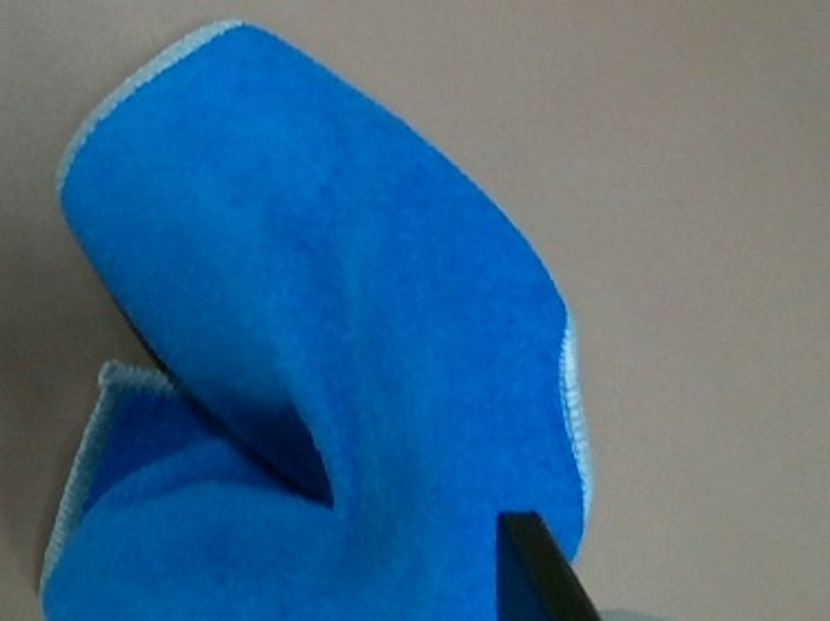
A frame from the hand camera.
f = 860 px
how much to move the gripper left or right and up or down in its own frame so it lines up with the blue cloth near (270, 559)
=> You'd move 4 mm right and 21 mm down.
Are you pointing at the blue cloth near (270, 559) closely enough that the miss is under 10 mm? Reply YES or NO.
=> NO
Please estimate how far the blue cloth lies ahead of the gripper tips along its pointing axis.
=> 26 mm more.
